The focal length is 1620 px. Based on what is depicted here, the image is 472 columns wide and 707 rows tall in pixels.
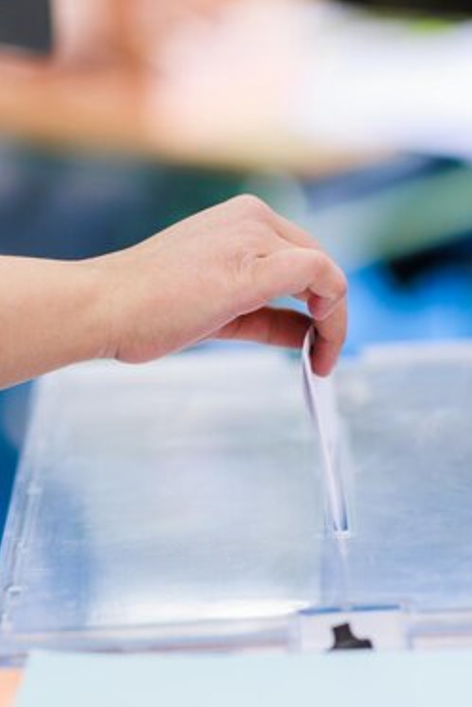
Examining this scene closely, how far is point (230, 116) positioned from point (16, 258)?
231cm

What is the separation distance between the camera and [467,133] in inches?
124

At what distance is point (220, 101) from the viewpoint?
318 centimetres

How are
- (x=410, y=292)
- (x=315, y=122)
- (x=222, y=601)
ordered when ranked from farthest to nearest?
(x=410, y=292), (x=315, y=122), (x=222, y=601)

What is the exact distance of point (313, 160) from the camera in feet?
10.0

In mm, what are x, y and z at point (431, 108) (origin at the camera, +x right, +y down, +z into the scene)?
(363, -454, 3030)

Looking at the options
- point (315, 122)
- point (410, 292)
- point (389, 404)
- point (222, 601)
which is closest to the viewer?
point (222, 601)

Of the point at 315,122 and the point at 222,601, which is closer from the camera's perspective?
the point at 222,601

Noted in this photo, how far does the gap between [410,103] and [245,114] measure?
31 cm

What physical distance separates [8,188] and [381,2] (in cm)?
122

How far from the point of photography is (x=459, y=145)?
3168mm

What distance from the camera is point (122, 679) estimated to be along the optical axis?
2.33 ft

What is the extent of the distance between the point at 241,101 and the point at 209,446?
2.29 meters

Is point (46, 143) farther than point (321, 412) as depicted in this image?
Yes

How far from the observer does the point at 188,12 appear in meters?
3.44

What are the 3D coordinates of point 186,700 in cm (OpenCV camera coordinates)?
(-2, 15, 69)

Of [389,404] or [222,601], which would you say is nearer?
[222,601]

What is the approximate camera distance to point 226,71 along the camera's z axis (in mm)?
3366

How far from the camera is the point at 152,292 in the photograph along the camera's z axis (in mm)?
827

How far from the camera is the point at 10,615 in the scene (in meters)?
0.75

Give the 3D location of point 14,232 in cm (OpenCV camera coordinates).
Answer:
(-44, -24, 327)

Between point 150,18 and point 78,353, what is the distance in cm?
257

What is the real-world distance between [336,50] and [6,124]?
0.68m
